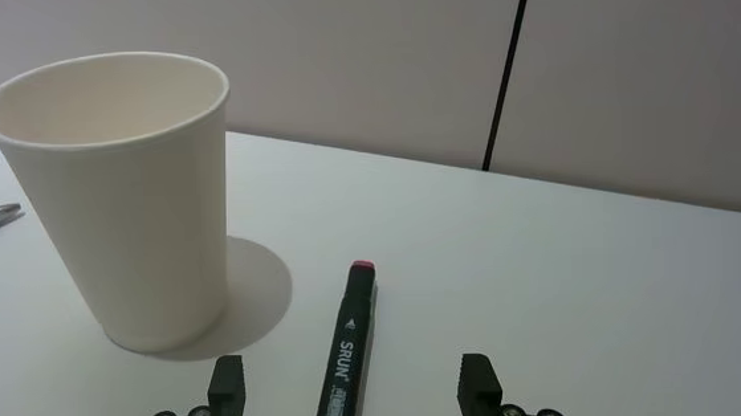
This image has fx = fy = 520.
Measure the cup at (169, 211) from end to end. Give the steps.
Real size ≈ 12.5 cm
Opposite edges: (76, 59), (225, 302)
Size in the image = sqrt((225 - 76)^2 + (302 - 59)^2) = 285 px
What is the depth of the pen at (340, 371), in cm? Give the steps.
Real size ≈ 1.5 cm
Opposite edges: (326, 369), (361, 375)
Size in the image = sqrt((361 - 326)^2 + (375 - 369)^2) = 36 px
Depth = focal length * real size / size in the image = 520 * 1.5 / 36 = 21.7 cm
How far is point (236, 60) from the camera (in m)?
0.39
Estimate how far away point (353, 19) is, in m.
0.34
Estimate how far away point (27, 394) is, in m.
0.22
